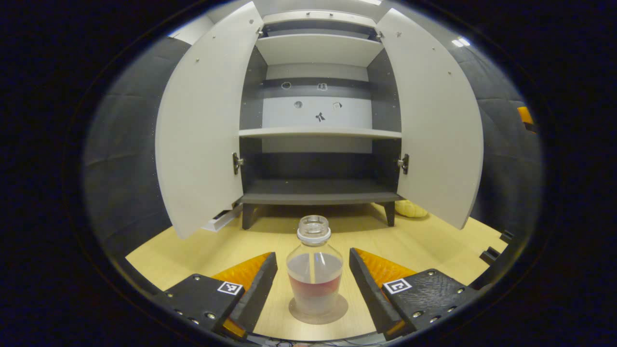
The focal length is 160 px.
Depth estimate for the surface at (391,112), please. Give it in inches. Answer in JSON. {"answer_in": 18.0}
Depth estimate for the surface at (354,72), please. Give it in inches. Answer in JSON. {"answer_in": 23.2}
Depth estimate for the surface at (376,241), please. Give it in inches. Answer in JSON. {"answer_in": 15.8}
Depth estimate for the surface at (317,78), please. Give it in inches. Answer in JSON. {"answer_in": 23.6}
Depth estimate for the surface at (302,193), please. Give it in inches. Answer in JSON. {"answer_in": 18.6}
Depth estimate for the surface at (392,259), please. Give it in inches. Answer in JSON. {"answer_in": 12.4}
